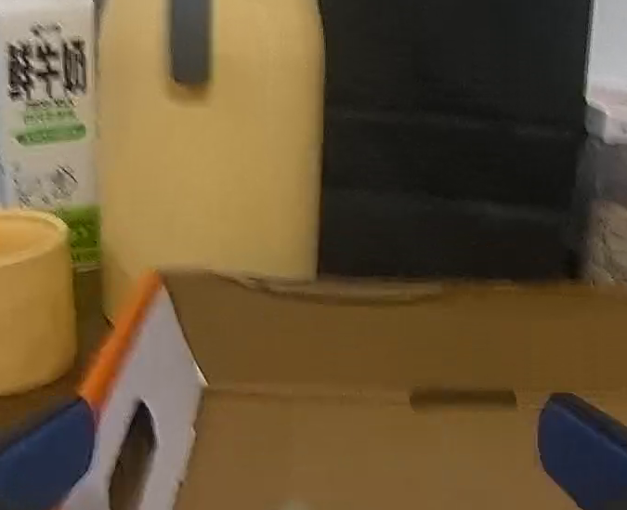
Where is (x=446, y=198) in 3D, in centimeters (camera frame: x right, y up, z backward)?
(9.8, 4.2, -50.7)

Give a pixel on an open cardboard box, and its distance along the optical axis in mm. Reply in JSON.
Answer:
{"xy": [415, 444], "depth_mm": 327}

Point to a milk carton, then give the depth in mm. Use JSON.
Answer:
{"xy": [45, 91], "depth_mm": 451}

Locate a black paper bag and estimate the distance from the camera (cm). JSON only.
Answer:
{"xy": [445, 53], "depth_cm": 47.7}

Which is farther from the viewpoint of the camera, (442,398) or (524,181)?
(524,181)

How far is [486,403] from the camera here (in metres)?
0.36

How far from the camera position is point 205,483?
0.29 meters

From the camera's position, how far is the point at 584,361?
1.168 feet

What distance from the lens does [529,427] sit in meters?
0.34

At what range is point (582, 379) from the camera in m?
0.36

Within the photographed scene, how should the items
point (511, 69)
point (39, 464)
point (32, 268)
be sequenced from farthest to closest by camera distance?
point (511, 69) → point (32, 268) → point (39, 464)

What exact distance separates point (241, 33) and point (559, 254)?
0.30m

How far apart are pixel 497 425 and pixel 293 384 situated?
4.27 inches

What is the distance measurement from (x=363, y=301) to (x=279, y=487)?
3.96 inches

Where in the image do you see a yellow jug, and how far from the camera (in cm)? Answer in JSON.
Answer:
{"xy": [212, 53], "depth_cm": 33.2}

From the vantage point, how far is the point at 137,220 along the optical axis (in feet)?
1.25

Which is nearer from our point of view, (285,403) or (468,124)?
(285,403)

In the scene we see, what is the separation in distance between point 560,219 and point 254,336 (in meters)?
0.27

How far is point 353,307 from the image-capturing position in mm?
342

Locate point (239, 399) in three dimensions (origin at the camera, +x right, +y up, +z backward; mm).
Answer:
(-38, -75, -351)

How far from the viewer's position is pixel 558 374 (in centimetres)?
35.9
